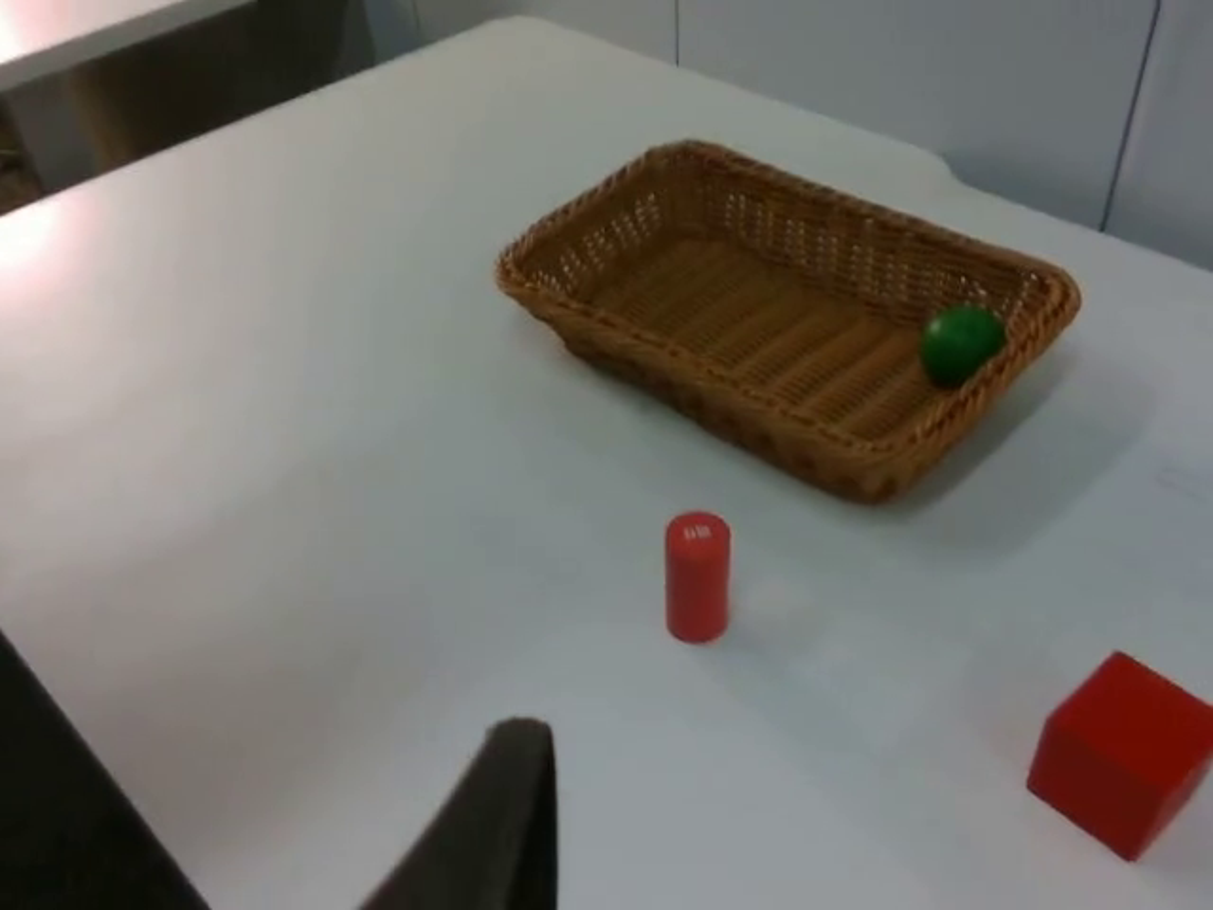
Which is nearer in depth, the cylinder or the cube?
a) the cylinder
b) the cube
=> b) the cube
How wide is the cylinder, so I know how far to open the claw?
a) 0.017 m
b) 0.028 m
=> b) 0.028 m
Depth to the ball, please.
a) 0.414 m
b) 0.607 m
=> b) 0.607 m
